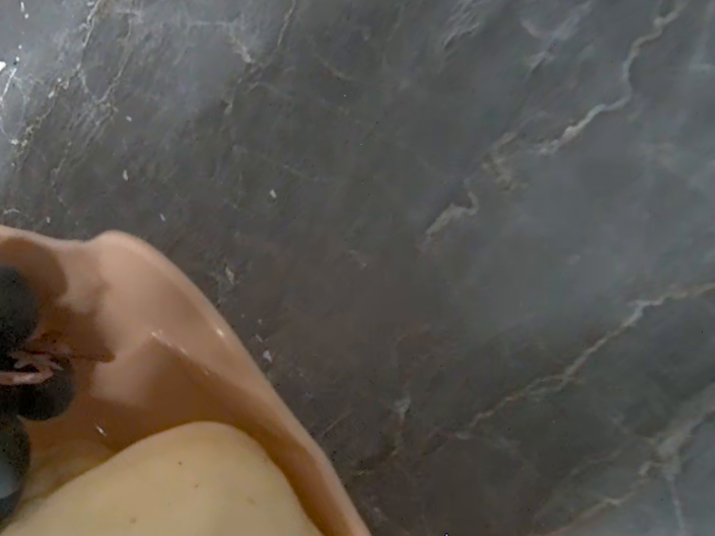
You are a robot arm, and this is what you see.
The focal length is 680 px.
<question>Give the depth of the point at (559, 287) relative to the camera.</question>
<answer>0.160 m</answer>
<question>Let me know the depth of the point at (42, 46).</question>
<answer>0.225 m</answer>
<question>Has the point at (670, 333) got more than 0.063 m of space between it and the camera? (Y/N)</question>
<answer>Y</answer>
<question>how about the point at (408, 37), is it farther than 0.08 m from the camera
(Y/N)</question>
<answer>Y</answer>
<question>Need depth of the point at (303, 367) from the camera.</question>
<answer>0.184 m</answer>
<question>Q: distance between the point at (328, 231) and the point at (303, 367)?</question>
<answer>0.034 m</answer>
